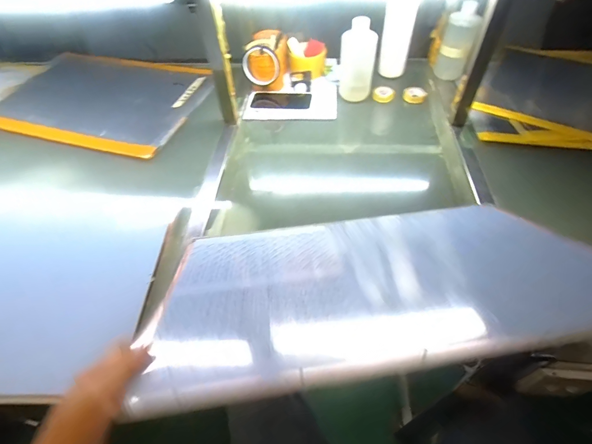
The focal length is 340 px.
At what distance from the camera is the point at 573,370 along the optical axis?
0.450 m

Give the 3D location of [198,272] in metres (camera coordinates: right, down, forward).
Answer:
(-0.132, 0.068, 0.456)

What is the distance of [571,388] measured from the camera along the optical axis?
18.63 inches

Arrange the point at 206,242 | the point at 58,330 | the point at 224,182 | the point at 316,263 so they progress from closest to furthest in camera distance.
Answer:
the point at 316,263 → the point at 206,242 → the point at 224,182 → the point at 58,330

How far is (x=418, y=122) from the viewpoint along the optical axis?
776mm

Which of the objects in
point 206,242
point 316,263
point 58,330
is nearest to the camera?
point 316,263

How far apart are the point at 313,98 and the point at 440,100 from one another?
0.999 ft

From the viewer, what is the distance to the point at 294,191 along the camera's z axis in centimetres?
111.2

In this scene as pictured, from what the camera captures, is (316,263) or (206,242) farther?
(206,242)

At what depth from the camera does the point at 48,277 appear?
743 mm

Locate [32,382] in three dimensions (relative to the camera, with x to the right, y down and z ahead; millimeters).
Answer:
(-530, 323, 680)

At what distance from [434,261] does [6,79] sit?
1.164 metres

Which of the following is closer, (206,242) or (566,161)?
(206,242)

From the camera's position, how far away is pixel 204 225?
23.05 inches

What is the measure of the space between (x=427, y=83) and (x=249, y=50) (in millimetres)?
449

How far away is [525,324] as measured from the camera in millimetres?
505

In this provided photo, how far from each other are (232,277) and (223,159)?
348 millimetres

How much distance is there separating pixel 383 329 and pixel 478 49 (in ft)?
1.966

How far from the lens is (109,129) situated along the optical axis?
78.7 centimetres

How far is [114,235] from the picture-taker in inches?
31.91

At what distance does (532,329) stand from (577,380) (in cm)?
7.7

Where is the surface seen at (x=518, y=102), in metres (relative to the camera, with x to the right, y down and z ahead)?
(0.544, -0.292, 0.826)

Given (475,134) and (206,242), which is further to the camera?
(475,134)
